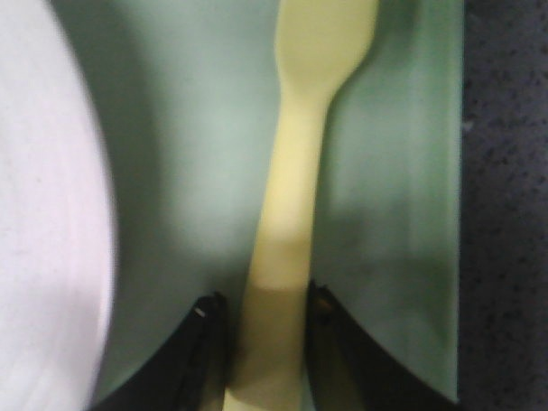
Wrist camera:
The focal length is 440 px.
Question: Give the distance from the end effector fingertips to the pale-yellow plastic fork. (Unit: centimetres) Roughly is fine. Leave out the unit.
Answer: 8

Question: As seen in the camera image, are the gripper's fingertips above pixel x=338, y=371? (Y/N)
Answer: Y

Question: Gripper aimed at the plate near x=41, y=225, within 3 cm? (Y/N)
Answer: N

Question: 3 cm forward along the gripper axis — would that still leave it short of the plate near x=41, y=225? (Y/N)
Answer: N

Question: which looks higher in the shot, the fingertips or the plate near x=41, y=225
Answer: the plate near x=41, y=225

